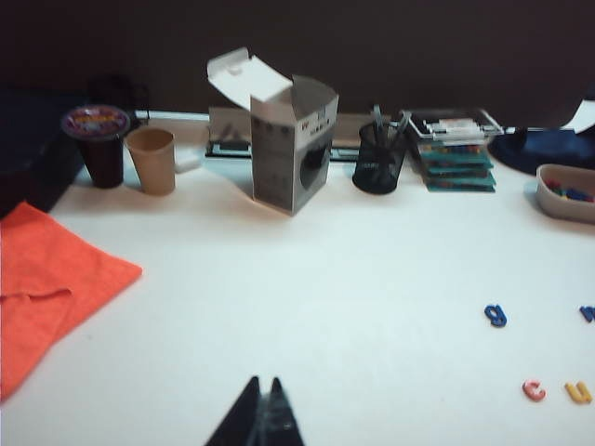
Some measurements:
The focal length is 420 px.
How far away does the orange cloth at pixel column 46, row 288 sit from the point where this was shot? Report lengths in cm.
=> The camera is separated from the orange cloth at pixel column 46, row 288 by 53.4 centimeters.
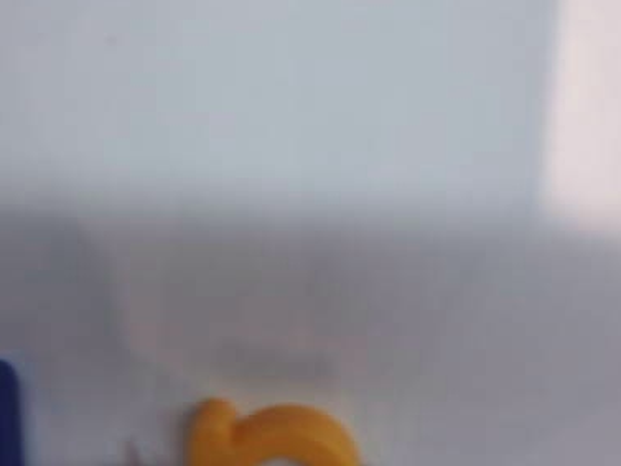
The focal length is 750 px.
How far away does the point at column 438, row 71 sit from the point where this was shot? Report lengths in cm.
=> The camera is separated from the point at column 438, row 71 by 8.0 centimeters.
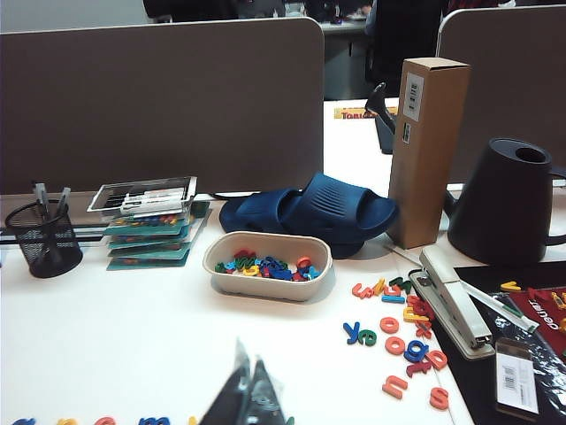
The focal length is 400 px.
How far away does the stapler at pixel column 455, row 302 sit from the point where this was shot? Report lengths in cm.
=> The camera is separated from the stapler at pixel column 455, row 302 by 50.6 centimeters.
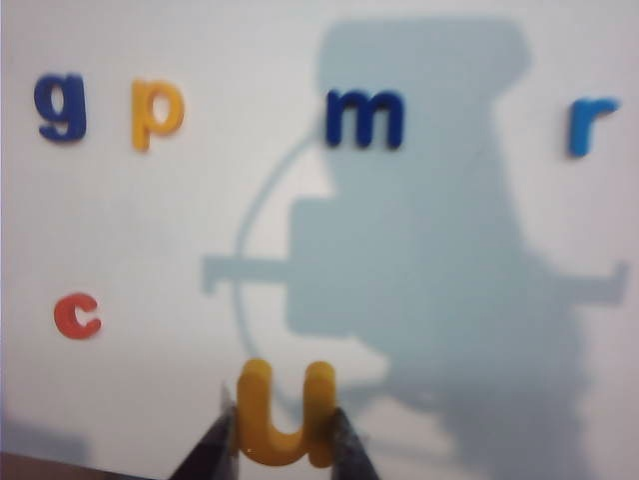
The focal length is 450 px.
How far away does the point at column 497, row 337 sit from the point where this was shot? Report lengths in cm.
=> The camera is separated from the point at column 497, row 337 by 20.6 centimeters.
